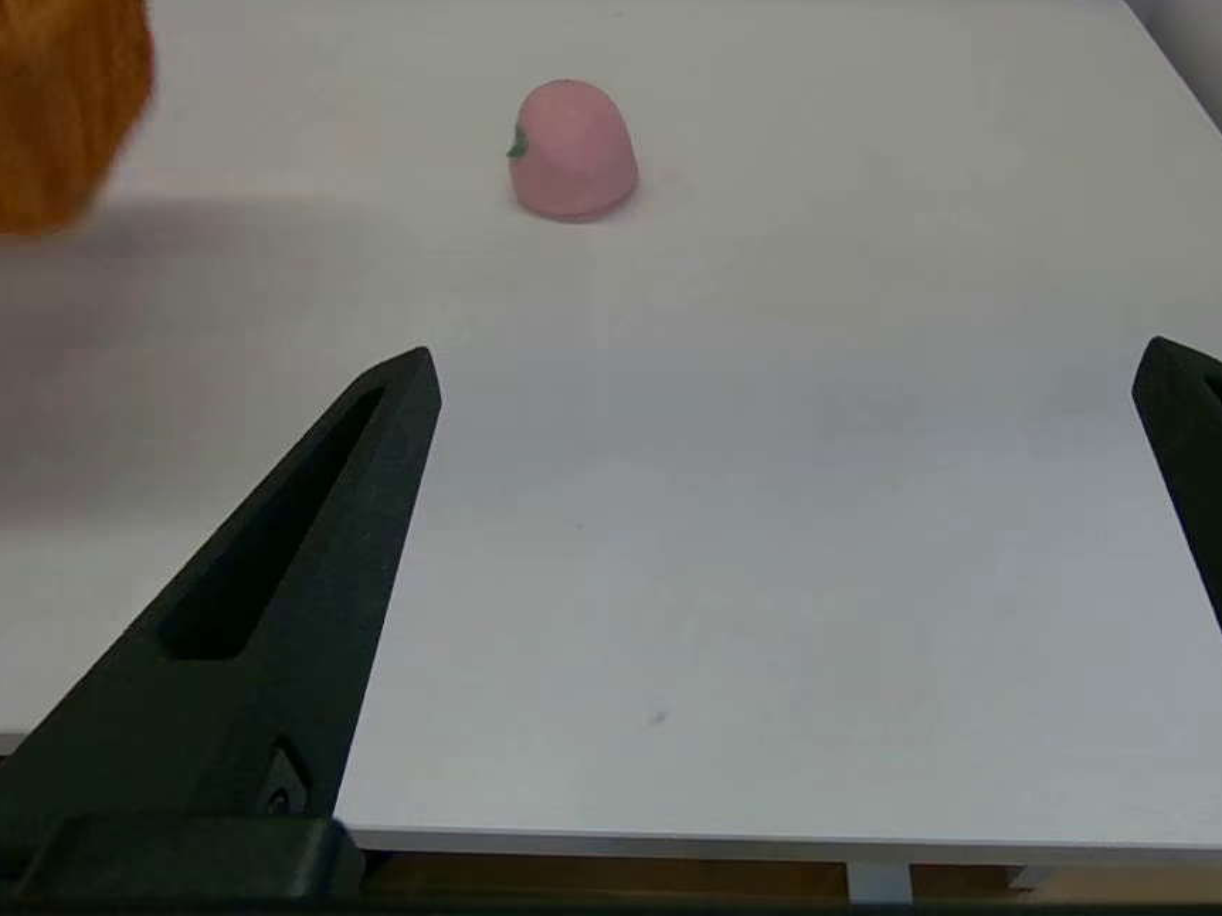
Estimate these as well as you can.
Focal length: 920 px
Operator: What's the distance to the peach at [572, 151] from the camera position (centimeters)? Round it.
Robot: 44
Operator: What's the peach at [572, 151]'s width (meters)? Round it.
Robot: 0.06
